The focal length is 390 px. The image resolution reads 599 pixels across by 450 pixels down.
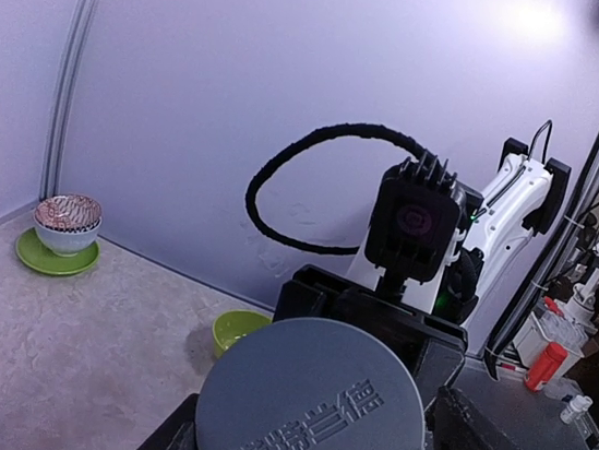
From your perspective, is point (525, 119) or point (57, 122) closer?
point (525, 119)

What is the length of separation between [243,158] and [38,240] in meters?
0.40

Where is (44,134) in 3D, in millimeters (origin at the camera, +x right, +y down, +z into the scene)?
(-528, -182, 661)

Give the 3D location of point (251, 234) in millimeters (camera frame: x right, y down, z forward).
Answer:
(-90, 17, 719)

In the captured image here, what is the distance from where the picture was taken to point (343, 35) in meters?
0.58

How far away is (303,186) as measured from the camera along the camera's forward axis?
26.64 inches

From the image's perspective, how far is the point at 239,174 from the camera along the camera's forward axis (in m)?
0.68

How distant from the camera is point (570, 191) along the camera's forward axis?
2.002 feet

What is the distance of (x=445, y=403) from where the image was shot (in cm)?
8.4

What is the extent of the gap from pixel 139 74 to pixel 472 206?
638 mm

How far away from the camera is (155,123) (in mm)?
673

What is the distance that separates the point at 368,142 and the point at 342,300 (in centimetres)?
49.2

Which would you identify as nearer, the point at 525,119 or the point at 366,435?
the point at 366,435

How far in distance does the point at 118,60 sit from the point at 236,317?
0.52m

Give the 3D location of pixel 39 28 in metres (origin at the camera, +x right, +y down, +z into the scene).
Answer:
(-0.469, -0.344, 0.518)

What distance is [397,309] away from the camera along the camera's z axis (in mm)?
188

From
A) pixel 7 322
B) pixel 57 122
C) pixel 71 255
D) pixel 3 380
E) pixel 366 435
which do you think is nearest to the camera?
pixel 366 435

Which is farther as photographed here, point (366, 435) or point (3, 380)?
point (3, 380)

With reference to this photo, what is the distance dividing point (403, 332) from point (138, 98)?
668mm

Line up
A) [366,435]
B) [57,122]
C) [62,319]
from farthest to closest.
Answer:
[57,122], [62,319], [366,435]

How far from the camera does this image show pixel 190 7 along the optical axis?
0.59 metres

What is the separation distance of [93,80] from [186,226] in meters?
0.35

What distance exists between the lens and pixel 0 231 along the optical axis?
548 millimetres
